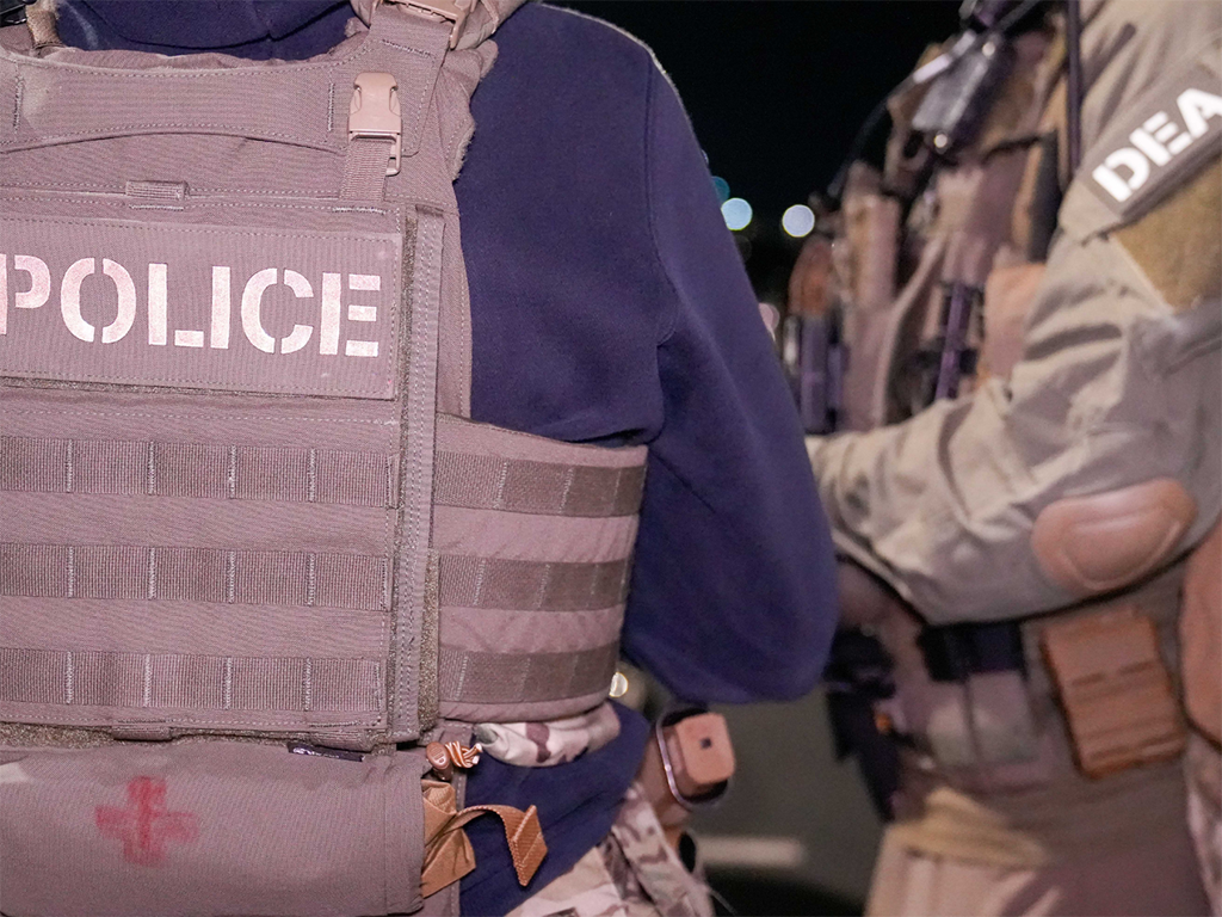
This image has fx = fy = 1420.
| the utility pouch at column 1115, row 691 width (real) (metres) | 0.08 |
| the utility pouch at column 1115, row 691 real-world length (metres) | 0.11 |
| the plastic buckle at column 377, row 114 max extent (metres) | 0.05 |
